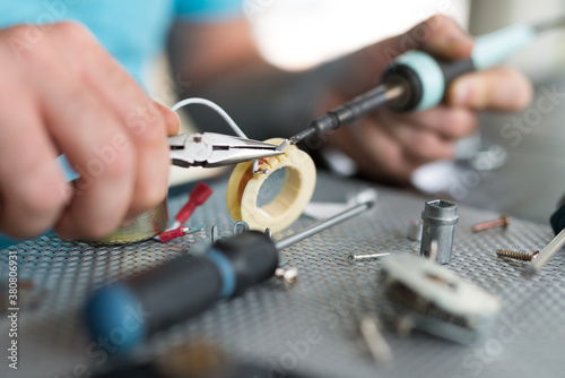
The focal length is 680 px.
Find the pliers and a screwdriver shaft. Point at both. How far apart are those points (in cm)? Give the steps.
Pliers: at (216, 149), depth ≈ 31.3 cm
Screwdriver shaft: at (323, 225), depth ≈ 33.7 cm
Gap in the image plane ≈ 6.3 cm
Depth gap = 33.7 − 31.3 = 2.4 cm
Total distance = √(gap in the image plane² + depth gap²) = √(6.3² + 2.4²) = 6.7 cm
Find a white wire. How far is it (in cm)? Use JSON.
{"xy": [220, 113], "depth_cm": 35.0}
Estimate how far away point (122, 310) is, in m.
0.236
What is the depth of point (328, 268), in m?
0.310
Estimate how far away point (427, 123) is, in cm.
51.3
